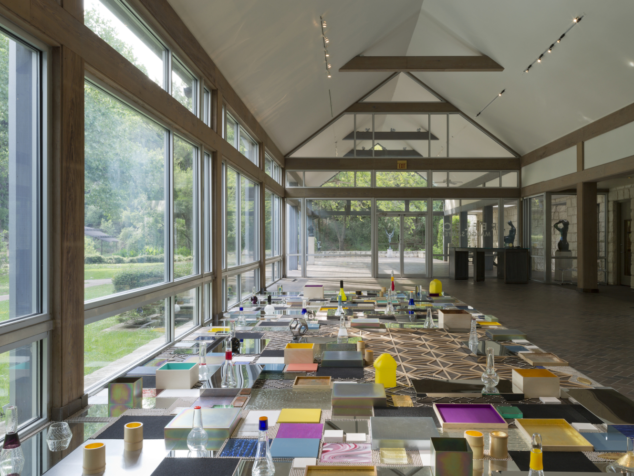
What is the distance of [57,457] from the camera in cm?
211

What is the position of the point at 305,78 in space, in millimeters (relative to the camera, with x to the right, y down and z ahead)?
(-221, -3024, 8451)

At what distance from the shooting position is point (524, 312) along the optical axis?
701 centimetres

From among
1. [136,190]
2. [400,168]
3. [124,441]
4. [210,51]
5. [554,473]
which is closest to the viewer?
[554,473]

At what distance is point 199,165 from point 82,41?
2.73m

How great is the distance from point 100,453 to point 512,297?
336 inches

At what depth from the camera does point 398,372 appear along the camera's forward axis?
10.8 ft

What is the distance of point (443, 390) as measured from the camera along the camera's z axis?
285cm

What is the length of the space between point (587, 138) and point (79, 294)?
10.0 meters

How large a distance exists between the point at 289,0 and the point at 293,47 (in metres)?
1.30

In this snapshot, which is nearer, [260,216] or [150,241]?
[150,241]

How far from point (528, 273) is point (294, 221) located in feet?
22.2

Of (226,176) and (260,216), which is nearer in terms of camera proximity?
(226,176)

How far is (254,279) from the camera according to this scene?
377 inches

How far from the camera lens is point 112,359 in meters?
3.63

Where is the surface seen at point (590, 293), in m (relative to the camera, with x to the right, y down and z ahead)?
(5.96, 1.22, 9.48)

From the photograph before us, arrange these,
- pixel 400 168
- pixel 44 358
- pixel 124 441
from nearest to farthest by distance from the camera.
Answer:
pixel 124 441
pixel 44 358
pixel 400 168

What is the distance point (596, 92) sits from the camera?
26.6 feet

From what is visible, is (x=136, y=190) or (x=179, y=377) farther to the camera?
(x=136, y=190)

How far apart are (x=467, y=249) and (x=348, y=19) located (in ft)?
23.8

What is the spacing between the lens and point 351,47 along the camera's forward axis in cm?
889

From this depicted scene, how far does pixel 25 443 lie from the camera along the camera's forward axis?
2304mm

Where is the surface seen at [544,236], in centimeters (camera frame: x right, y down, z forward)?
(607, -4, 1165)
